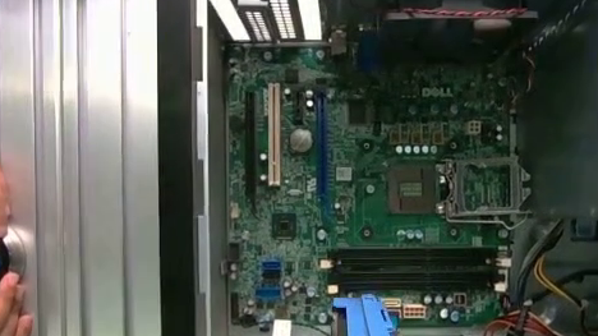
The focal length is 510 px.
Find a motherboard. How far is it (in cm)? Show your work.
Location: (376, 178)
Endpoints: (229, 186), (522, 183)
Size in the image = sqrt((522 - 229)^2 + (186 - 183)^2) = 293 px
Real size: about 24.5 cm
Distance from the camera = focal length * real size / size in the image = 510 * 24.5 / 293 = 42.6 cm
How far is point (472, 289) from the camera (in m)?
0.437
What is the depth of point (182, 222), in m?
0.282
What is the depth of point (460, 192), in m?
0.431
